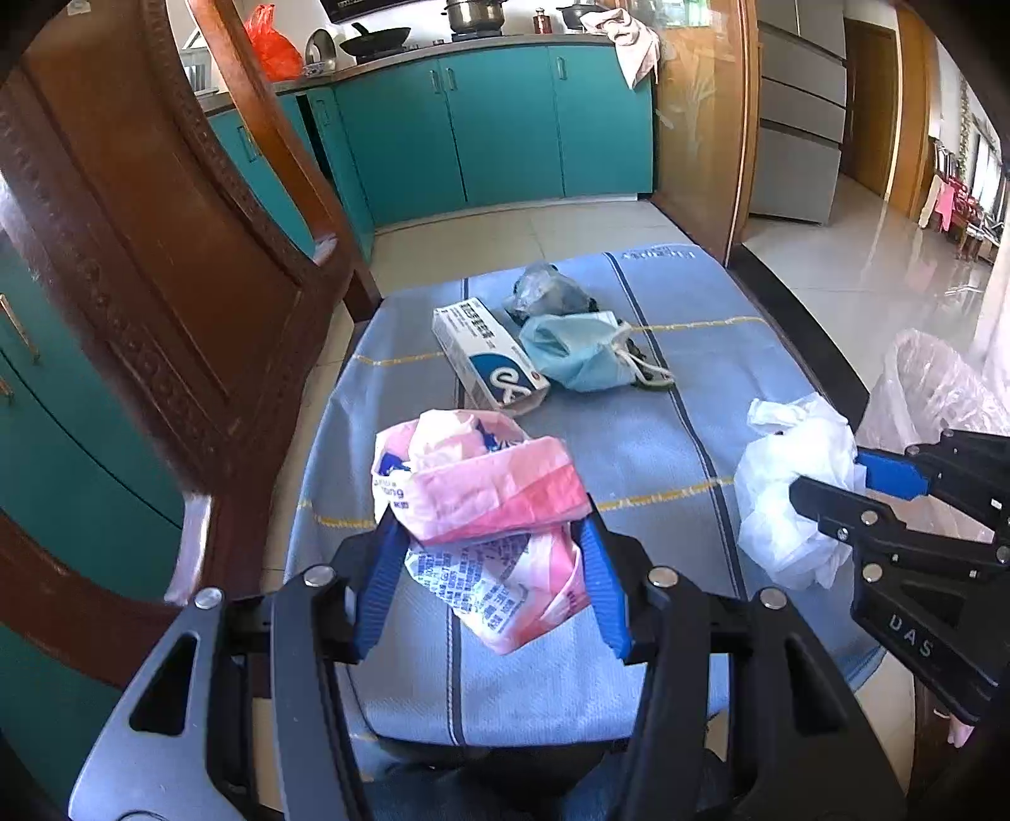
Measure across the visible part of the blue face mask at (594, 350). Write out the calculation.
Real span ≈ 5.2 cm
Edge pixels: (593, 312), (597, 390)
Span in the image = sqrt((597 - 593)^2 + (390 - 312)^2) = 78 px
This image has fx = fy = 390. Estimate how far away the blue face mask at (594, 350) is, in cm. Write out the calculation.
Depth = focal length * real span / span in the image = 390 * 5.2 / 78 = 26.0 cm
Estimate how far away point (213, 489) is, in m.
0.15
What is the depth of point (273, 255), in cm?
23.5
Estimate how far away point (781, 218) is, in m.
1.35
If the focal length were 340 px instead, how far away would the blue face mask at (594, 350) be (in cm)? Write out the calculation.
Depth = focal length * real span / span in the image = 340 * 5.2 / 78 = 22.7 cm
